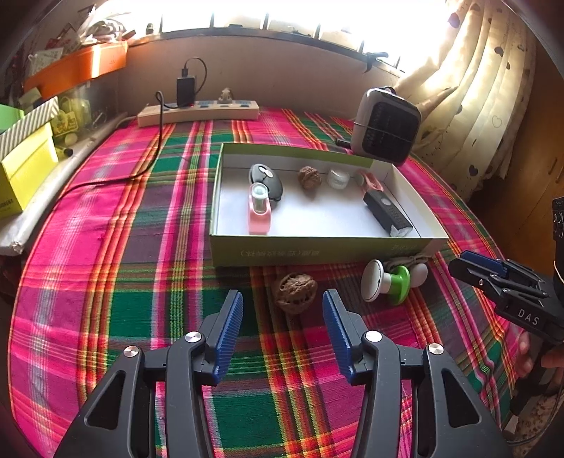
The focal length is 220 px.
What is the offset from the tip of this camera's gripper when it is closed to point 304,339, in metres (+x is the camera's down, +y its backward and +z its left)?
(0.034, -0.006, -0.016)

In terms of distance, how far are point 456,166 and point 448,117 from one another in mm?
229

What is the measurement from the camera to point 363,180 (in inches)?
10.34

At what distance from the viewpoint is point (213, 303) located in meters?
0.143

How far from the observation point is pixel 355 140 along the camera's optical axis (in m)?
0.329

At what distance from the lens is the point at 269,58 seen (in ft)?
1.356

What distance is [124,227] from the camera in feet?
0.552

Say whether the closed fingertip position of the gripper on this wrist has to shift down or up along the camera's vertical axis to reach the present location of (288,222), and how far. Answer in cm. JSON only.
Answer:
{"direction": "up", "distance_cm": 5.1}

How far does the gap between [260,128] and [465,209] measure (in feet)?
1.507

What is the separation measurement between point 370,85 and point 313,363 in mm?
690

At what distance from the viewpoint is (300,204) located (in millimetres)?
226

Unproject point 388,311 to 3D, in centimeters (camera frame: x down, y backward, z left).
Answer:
(6.1, -16.1, -9.0)

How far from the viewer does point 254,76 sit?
1.463ft

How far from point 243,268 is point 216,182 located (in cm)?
7.8

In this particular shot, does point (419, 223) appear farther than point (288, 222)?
Yes

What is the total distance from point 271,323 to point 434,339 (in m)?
0.149

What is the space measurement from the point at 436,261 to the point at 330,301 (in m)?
0.198

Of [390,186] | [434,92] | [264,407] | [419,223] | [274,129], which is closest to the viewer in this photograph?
[264,407]

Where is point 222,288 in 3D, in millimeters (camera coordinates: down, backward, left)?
(36, -152, 43)

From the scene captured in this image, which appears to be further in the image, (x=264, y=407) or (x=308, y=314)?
(x=308, y=314)

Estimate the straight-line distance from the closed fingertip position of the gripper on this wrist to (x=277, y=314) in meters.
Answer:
0.024

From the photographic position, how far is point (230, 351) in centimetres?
8.1

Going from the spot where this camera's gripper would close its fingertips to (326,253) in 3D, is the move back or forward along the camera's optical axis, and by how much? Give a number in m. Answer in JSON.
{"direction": "forward", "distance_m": 0.035}

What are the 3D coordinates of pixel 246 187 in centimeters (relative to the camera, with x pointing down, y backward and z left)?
(-5.6, -23.0, 3.9)

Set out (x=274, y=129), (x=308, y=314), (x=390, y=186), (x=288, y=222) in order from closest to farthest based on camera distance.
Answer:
(x=308, y=314), (x=288, y=222), (x=390, y=186), (x=274, y=129)

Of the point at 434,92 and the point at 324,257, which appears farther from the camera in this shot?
the point at 434,92

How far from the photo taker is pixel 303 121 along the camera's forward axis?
44.2cm
